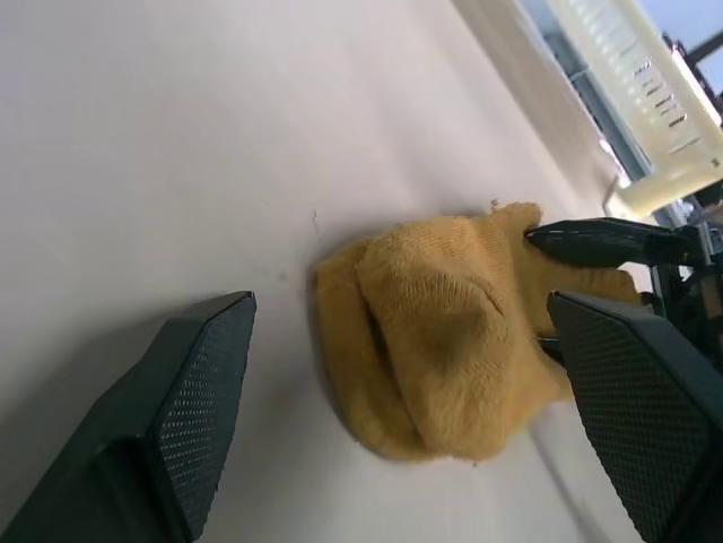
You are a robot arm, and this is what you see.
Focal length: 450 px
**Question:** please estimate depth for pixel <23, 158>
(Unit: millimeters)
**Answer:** Depth: 79 millimeters.

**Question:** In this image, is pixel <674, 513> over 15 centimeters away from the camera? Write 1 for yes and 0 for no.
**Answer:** 0

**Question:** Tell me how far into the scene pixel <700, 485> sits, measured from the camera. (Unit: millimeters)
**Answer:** 58 millimeters.

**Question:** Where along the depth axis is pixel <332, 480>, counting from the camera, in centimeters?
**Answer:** Looks like 9.5 centimeters.

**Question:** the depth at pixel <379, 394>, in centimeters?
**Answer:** Around 10.9 centimeters.

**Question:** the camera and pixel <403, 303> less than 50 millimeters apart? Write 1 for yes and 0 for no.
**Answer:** 0

